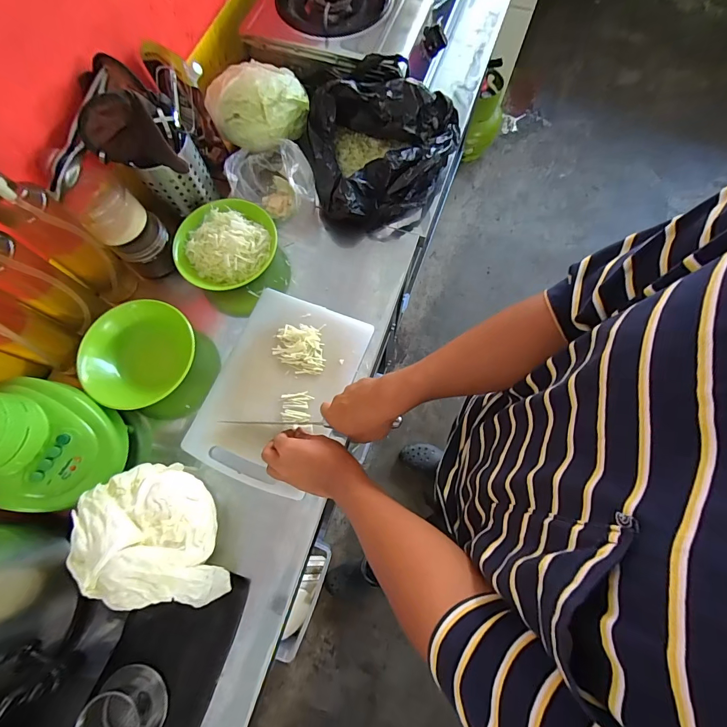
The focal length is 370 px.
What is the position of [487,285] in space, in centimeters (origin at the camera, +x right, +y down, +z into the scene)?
(49.6, -31.2, 149.5)

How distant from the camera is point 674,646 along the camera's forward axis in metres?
0.154

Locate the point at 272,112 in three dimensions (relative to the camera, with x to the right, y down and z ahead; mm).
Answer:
(-158, -436, 650)

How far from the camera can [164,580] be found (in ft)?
1.497

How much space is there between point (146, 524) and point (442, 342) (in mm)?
1179

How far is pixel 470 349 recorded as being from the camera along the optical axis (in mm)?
412

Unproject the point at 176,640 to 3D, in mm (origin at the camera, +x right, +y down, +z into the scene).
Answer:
(-250, 370, 498)

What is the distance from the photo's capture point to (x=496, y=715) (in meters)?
0.225

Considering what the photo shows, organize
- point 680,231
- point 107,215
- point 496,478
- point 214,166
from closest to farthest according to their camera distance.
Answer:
point 680,231 < point 496,478 < point 107,215 < point 214,166

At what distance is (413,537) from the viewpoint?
1.198 ft

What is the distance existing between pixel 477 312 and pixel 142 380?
4.007 feet

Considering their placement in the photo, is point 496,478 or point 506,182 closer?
point 496,478

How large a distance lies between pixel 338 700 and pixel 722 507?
1332 mm

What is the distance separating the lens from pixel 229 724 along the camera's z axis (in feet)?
1.579

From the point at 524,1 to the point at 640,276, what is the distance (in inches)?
62.70

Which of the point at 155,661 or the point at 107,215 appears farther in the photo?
the point at 107,215

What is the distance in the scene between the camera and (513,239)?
1566mm

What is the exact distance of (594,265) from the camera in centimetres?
36.2

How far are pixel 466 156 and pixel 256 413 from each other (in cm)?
151.8

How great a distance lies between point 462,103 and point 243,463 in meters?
0.814

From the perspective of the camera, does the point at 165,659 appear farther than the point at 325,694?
No

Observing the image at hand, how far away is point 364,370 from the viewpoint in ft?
2.016

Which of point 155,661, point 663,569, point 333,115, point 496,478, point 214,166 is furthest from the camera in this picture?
point 214,166
